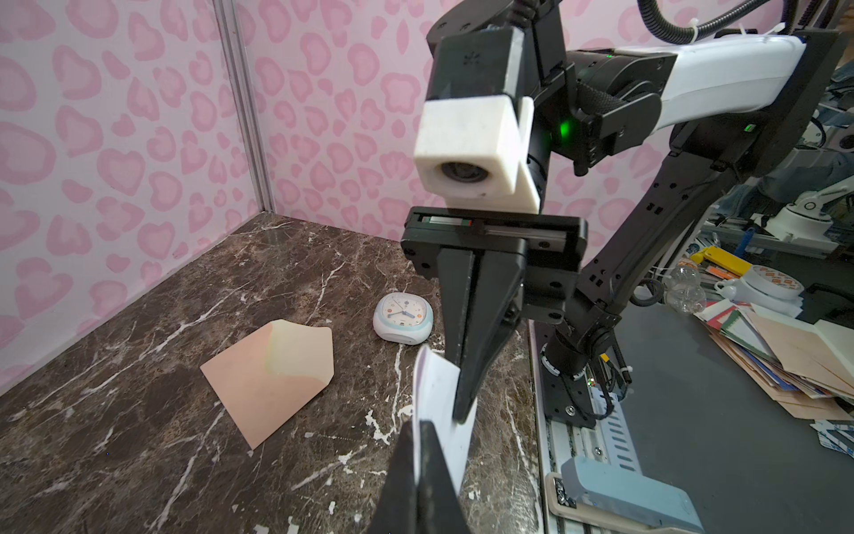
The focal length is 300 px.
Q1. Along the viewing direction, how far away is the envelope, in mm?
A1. 449 mm.

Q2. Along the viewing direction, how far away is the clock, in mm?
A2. 514 mm.

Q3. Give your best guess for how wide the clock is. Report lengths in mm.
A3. 103 mm.

